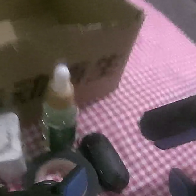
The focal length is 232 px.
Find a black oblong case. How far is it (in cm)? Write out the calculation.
Pixel: (104, 161)
Opposite edges: (87, 134), (122, 190)
Span in the image = √((122 - 87)² + (190 - 134)²) = 66 px
Actual span ≈ 4.9 cm
Depth = focal length · actual span / span in the image = 232 · 4.9 / 66 = 17.2 cm
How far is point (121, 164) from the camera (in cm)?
16.8
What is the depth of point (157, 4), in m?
0.710
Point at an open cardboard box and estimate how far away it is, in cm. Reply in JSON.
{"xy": [10, 16], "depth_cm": 30.3}
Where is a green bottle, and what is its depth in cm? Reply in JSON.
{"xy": [61, 112], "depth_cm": 16.9}
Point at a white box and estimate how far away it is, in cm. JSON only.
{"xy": [4, 143], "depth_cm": 15.6}
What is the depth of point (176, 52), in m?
0.365
